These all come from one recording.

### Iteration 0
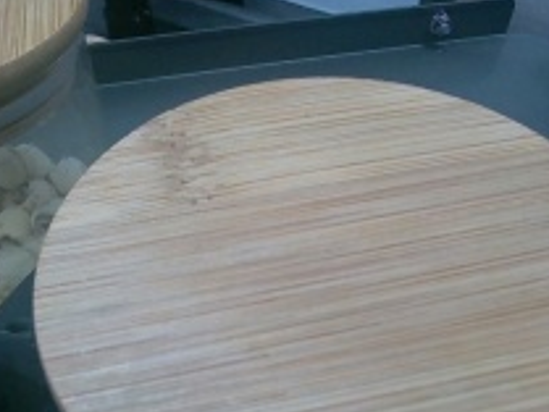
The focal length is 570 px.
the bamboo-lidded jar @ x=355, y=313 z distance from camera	49 mm.

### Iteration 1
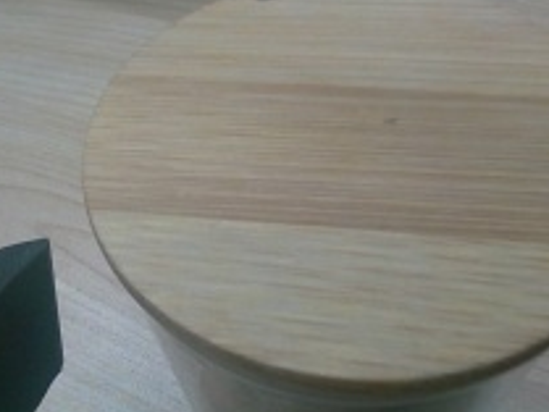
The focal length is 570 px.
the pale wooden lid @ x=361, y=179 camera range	65 mm.
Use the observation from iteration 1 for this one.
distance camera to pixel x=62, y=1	242 mm.
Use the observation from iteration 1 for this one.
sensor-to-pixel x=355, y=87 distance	74 mm.
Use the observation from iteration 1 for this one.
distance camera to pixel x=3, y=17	237 mm.
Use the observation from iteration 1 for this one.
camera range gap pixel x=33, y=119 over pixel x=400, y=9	114 mm.
